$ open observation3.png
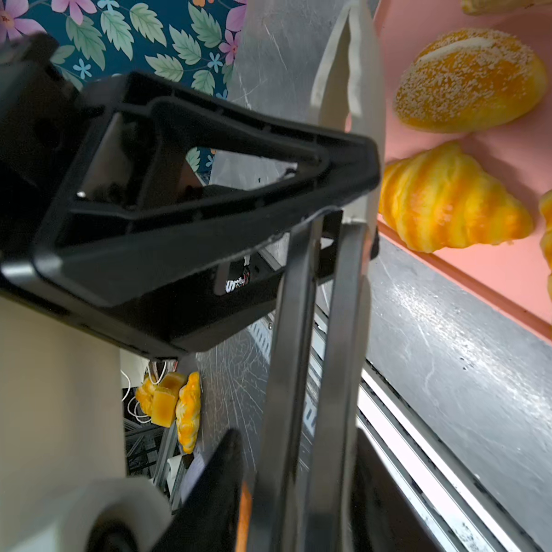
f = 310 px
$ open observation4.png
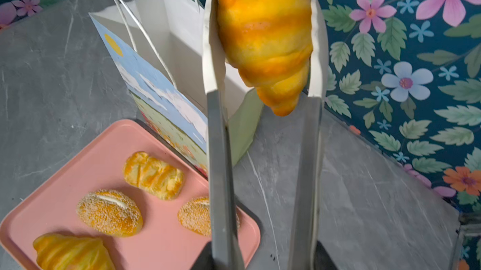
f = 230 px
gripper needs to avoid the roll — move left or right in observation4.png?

right

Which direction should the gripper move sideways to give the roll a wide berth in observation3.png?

left

